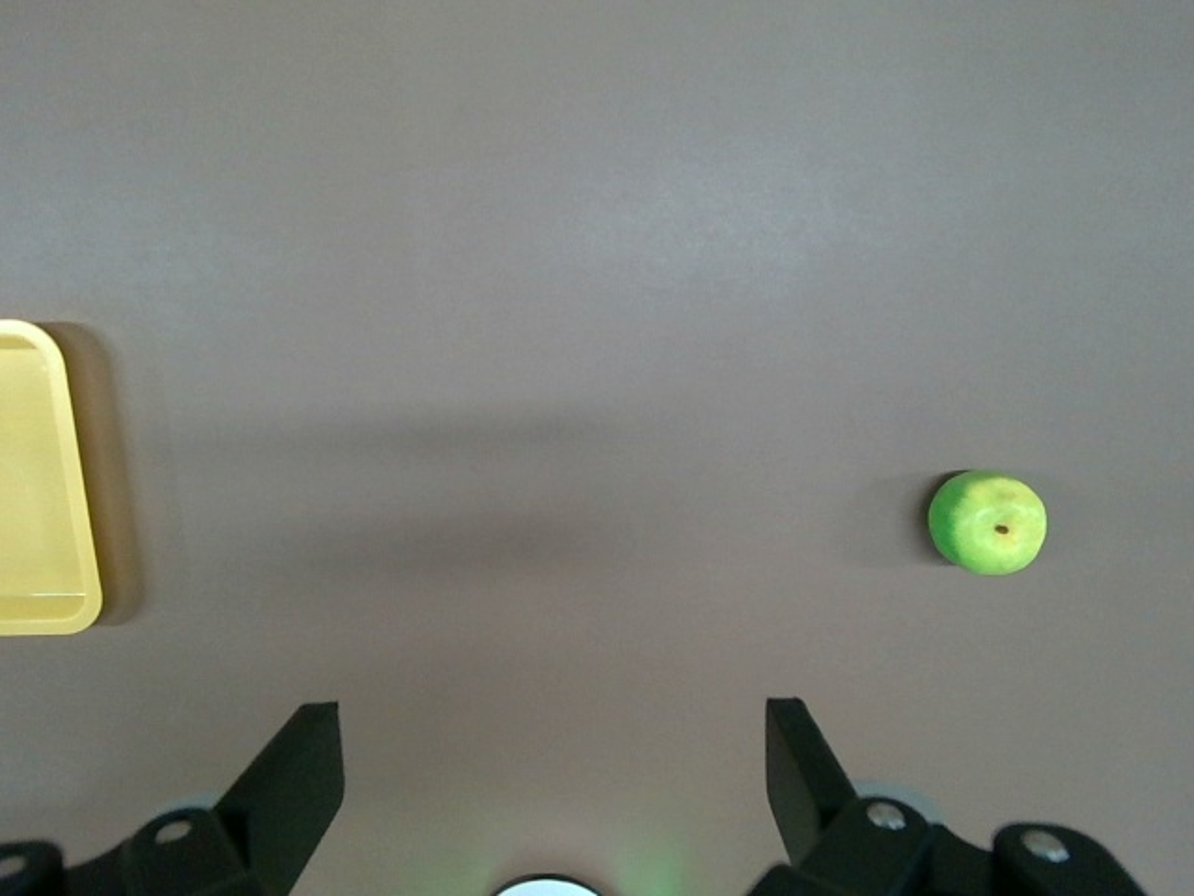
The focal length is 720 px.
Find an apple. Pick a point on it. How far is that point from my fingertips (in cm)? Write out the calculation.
Where the fingertips would meet: at (553, 713), depth ~ 16.4 cm
Apple: at (989, 527), depth ~ 54.0 cm
Ahead = object depth - fingertip depth = 54.0 - 16.4 = 37.6 cm
Right of the fingertips ~ 30.3 cm
Down from the fingertips ~ -0.2 cm
Total distance = sqrt(ahead**2 + right**2 + down**2) = sqrt(37.6**2 + 30.3**2 + (-0.2)**2) = 48.3 cm
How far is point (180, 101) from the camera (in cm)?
55.2
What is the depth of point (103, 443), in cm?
60.5
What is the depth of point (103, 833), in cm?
67.9
